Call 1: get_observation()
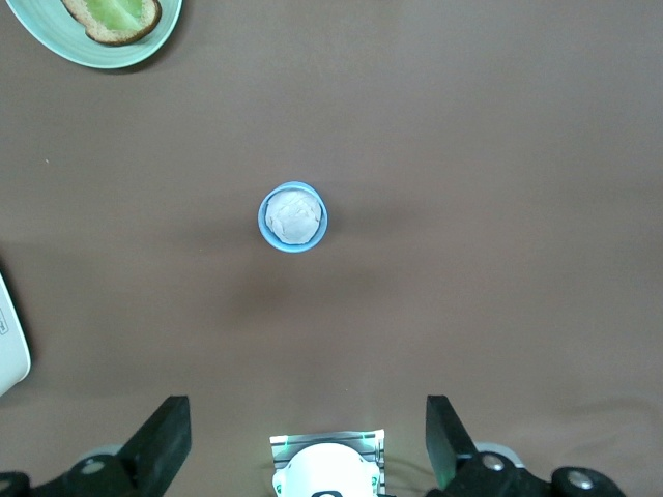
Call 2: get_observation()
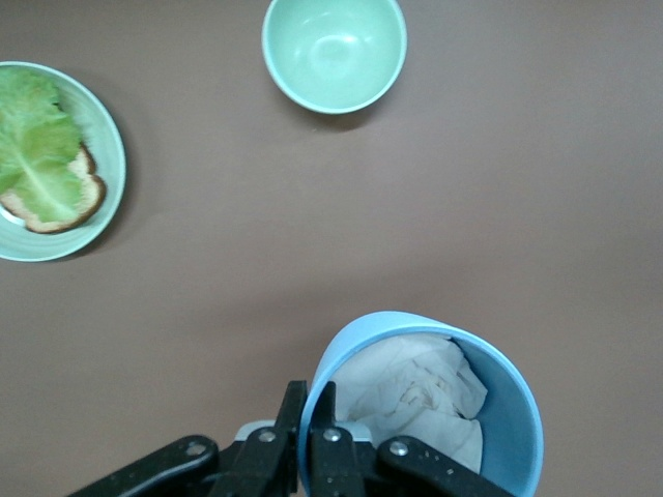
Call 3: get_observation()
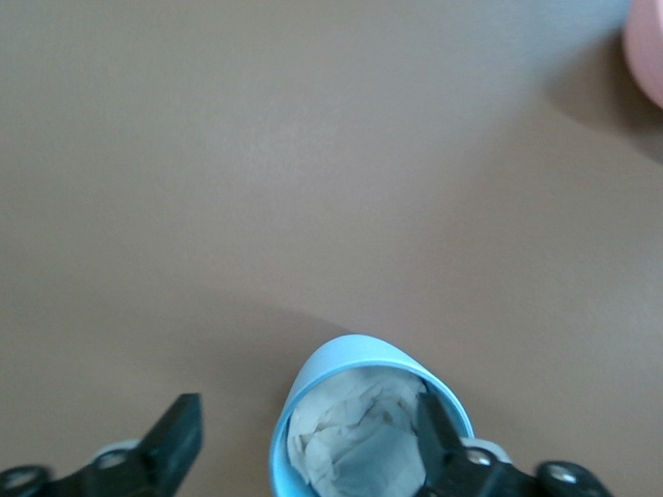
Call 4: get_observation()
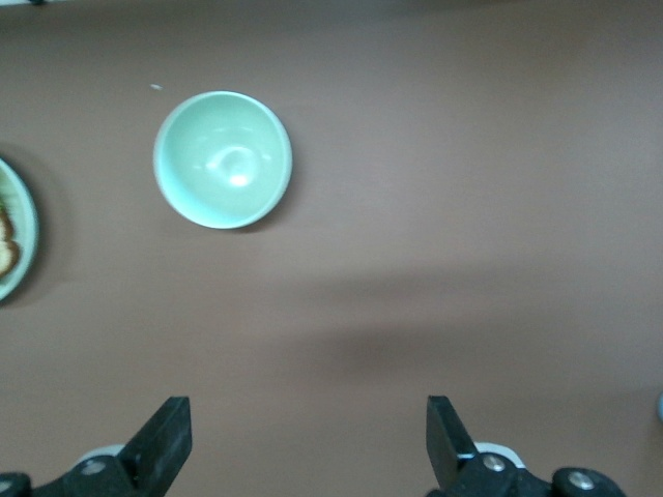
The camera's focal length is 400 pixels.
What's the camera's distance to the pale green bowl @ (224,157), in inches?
17.3
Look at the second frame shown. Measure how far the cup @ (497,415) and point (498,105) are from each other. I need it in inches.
14.9
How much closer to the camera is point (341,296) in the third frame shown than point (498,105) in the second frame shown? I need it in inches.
7.3
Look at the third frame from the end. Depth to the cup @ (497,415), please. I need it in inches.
6.3
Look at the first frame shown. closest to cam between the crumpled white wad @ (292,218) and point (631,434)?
crumpled white wad @ (292,218)
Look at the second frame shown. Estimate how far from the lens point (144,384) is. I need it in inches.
17.9
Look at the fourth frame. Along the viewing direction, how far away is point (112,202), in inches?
18.3
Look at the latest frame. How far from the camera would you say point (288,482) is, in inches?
18.7
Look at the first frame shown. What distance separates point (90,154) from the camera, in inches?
20.5
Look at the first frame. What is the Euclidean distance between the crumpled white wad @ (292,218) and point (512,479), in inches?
16.5
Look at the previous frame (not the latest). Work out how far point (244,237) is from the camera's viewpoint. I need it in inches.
9.9
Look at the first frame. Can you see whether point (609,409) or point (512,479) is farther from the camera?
point (609,409)
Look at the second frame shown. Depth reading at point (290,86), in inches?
15.6
